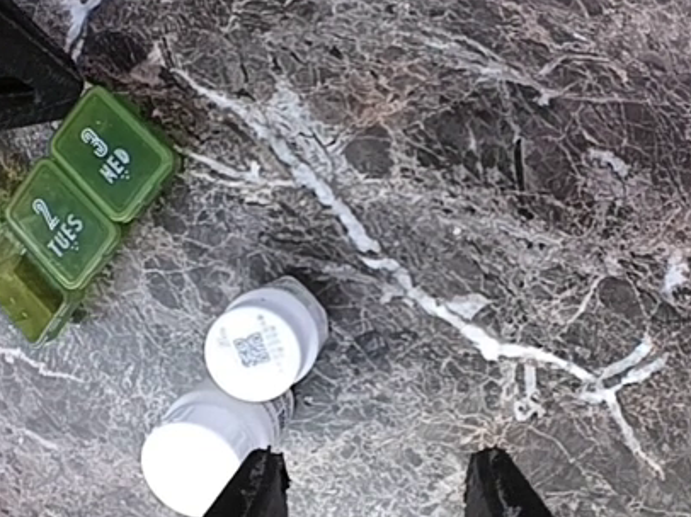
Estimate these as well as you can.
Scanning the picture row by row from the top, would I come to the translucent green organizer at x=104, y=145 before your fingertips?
yes
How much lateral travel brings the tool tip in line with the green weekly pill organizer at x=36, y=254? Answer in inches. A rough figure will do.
4 in left
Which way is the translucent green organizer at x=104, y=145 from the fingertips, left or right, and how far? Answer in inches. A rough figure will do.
3 in left
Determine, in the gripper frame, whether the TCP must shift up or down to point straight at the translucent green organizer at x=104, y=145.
up
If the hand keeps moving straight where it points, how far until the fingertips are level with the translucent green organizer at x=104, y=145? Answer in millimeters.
96 mm
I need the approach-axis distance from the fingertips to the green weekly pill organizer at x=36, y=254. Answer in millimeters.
81 mm
